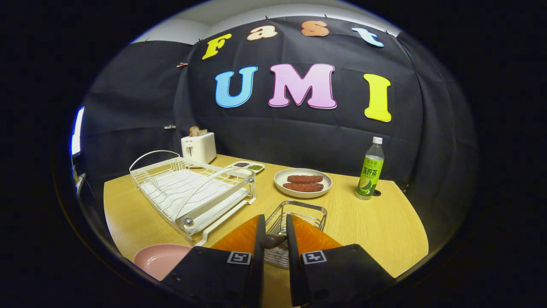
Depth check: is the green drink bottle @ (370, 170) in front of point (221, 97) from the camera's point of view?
Yes.
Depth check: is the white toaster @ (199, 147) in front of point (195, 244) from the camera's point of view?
No.
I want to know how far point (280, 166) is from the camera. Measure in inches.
25.8
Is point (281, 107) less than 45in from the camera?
Yes.
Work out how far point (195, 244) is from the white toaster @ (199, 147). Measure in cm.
48.0
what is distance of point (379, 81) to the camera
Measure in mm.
457
